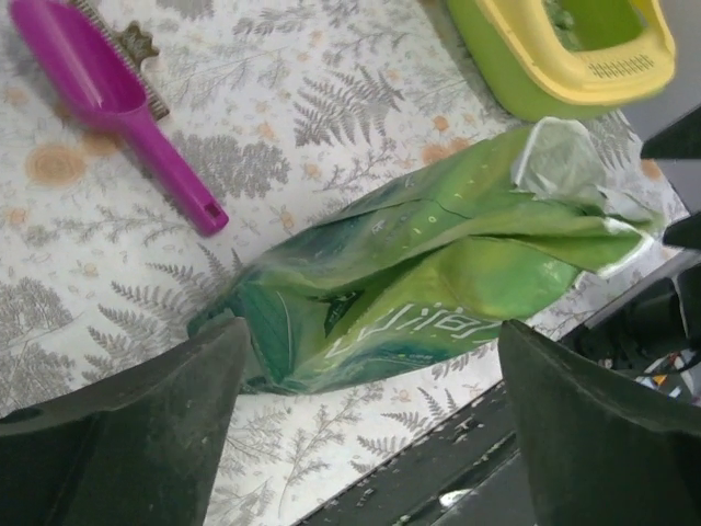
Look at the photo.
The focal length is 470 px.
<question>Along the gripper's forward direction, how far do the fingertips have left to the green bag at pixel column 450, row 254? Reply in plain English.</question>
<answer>In the gripper's forward direction, the gap from the tips to the green bag measures 54 mm.</answer>
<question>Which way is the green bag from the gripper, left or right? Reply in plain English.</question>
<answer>Compared with the jaws, the green bag is off to the right.</answer>
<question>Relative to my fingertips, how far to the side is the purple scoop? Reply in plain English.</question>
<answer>The lateral offset of the purple scoop from the gripper fingertips is 221 mm to the left.</answer>
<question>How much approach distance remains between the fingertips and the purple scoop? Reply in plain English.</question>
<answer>For the fingertips to be even with the purple scoop, the arm must advance 268 mm.</answer>
